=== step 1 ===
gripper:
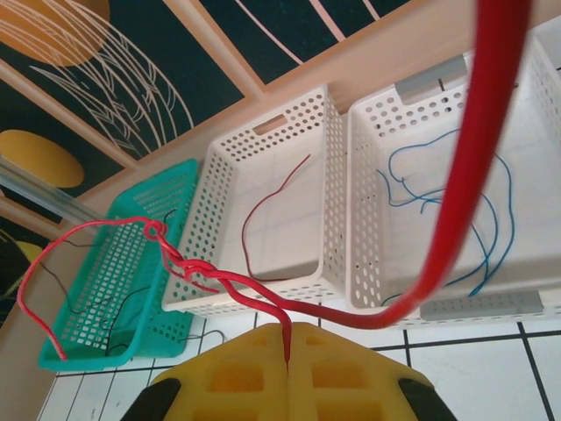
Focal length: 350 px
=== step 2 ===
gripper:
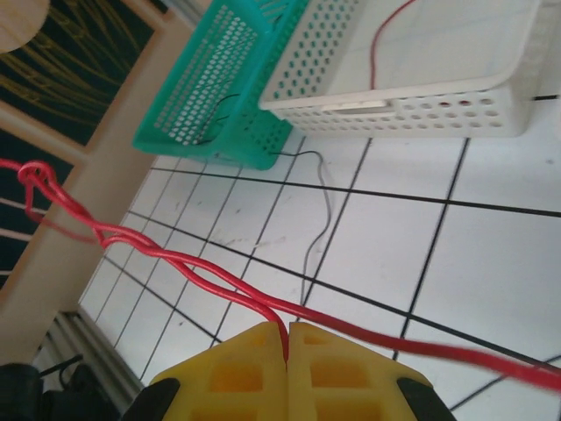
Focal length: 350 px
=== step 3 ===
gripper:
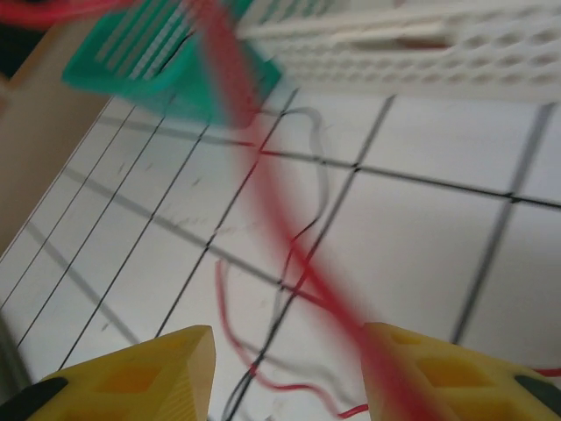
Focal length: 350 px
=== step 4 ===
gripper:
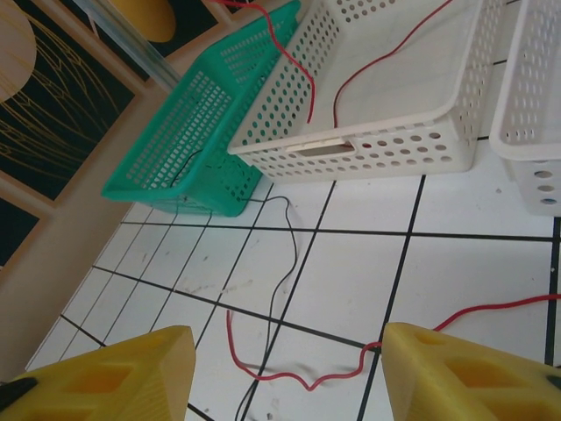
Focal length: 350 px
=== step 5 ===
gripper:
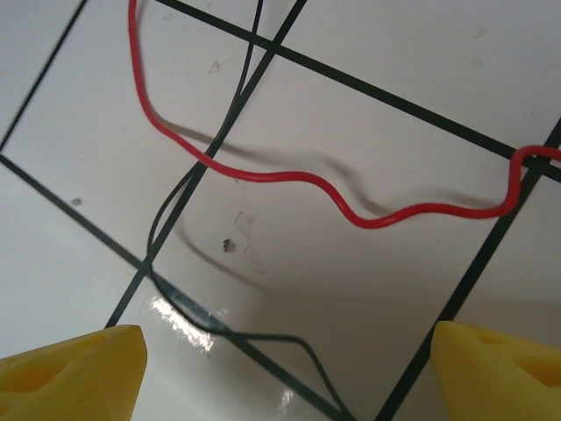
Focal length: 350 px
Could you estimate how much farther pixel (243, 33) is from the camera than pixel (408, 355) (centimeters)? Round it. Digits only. 3
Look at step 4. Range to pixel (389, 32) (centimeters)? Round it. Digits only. 49
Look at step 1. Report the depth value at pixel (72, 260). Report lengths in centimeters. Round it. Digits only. 86
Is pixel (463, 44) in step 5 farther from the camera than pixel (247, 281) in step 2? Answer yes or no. no
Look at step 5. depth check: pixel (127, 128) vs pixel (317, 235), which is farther pixel (127, 128)
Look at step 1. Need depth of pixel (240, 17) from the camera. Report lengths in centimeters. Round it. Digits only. 50
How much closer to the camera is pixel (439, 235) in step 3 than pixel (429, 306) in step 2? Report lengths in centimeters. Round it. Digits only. 6
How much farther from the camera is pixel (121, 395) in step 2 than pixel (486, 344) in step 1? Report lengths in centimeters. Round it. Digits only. 15
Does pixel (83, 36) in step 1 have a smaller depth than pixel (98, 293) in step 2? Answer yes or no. yes
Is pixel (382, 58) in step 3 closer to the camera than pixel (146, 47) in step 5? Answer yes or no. no
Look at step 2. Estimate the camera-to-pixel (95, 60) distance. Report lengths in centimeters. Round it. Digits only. 70
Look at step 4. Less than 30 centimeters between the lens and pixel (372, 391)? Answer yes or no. yes
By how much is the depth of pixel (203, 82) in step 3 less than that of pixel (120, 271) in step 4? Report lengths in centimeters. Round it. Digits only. 32
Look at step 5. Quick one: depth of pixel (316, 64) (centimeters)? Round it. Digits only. 13
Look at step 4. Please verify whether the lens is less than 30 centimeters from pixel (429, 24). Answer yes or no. no
